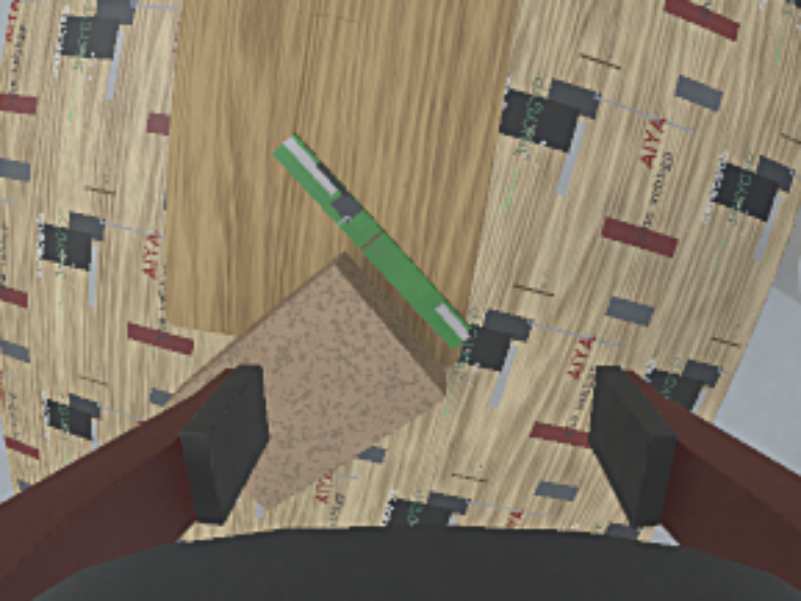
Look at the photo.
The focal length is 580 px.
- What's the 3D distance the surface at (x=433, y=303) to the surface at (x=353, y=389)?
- About 0.082 m
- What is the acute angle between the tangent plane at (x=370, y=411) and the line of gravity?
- About 90°
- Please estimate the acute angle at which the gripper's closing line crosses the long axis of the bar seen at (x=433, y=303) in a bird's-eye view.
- About 49°
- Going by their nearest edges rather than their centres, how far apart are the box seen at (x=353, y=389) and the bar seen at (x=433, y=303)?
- About 0.010 m
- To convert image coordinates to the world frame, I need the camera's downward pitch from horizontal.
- About 71°
